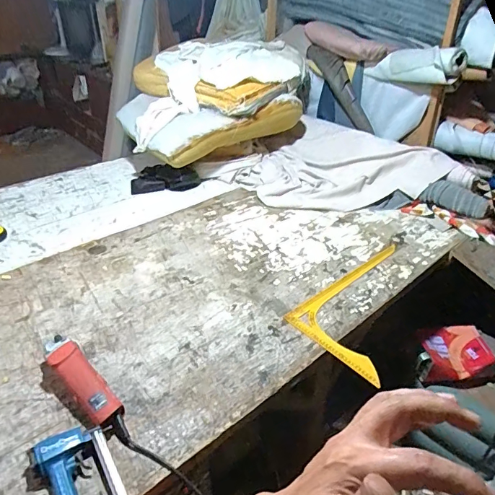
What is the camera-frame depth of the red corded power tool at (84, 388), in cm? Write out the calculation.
Opposite edges: (55, 337), (124, 429)
True size across the view ≈ 24.0 cm
Size in pixels = √((124 - 55)² + (429 - 337)²) = 115 px
Focal length ≈ 410 px
Depth = focal length × true size / size in pixels = 410 × 24.0 / 115 = 85.6 cm
